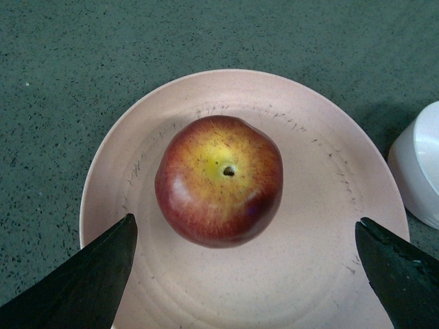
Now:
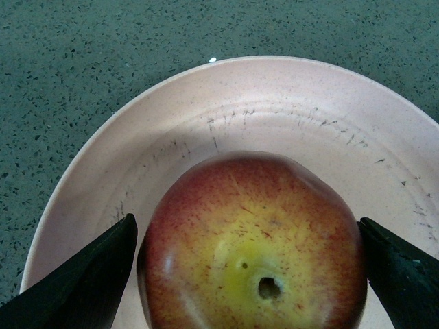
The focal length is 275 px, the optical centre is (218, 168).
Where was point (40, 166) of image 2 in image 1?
[80, 139]
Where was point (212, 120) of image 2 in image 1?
[200, 111]
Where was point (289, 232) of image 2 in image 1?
[238, 143]
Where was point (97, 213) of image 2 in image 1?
[123, 165]
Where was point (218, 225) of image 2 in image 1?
[203, 141]
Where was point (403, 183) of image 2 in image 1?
[330, 155]
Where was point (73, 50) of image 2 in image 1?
[102, 65]
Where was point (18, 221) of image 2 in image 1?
[67, 174]
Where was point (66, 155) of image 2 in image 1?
[99, 133]
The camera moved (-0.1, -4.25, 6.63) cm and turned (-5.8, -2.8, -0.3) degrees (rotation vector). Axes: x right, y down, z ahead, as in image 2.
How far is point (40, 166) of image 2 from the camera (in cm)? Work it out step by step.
Same point in image 1: (80, 139)
Lens distortion: small
Without the rotation = (80, 139) rotated by (5.8, 2.8, 0.3) degrees = (95, 111)
Parallax in x = 95 - 40 = 55 px
Pixels from centre = 95 - 218 = -123 px
Depth = (focal length * move right - pixels from centre * move ahead) / parallax = (275 * (-0.1) - (-123) * 6.63) / 55 = (-27.5 - (-815.49)) / 55 = 787.99 / 55 = 14.3 cm
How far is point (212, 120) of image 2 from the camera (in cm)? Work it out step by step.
Same point in image 1: (200, 111)
Lens distortion: small
Without the rotation = (200, 111) rotated by (5.8, 2.8, 0.3) degrees = (214, 81)
Parallax in y = 81 - 120 = -39 px
Pixels from centre = 81 - 168 = -87 px
Depth = (focal length * move down - pixels from centre * move ahead) / parallax = (275 * (-4.25) - (-87) * 6.63) / (-39) = (-1168.75 - (-576.81)) / (-39) = -591.94 / (-39) = 15.2 cm
